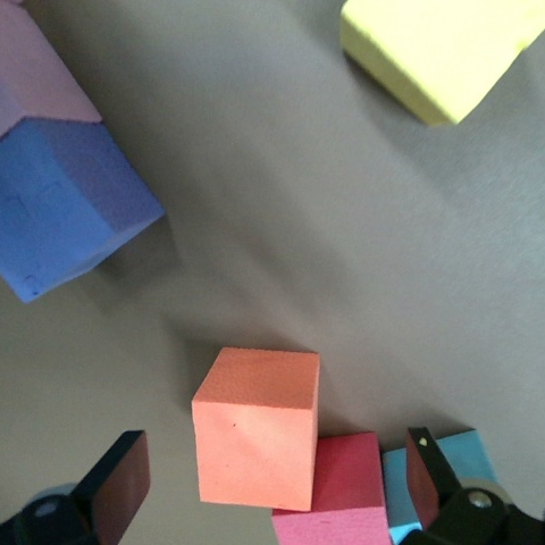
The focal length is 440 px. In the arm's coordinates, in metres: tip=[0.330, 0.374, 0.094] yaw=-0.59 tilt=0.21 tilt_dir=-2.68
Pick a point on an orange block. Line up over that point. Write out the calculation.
Orange block: pixel (256, 426)
Spot straight below the gripper: (304, 327)
Gap right in the image ≈ -0.019 m
Gap up in the image ≈ -0.028 m
Image right, in the arm's axes = (cos(yaw), sin(yaw)) = (cos(-0.59), sin(-0.59)) = (0.831, -0.556)
Image up, in the arm's axes = (-sin(yaw), cos(yaw)) = (0.556, 0.831)
Move = gap right * image right + gap up * image up = -0.019 * (0.831, -0.556) + (-0.028) * (0.556, 0.831) = (-0.031, -0.013) m
Target = tip + move = (0.330, 0.374) + (-0.031, -0.013) = (0.299, 0.361) m
Length of the move = sqrt((-0.031)^2 + (-0.013)^2) = 0.034 m
Already lined up (within 0.02 m)? 0.034 >= 0.02, so no
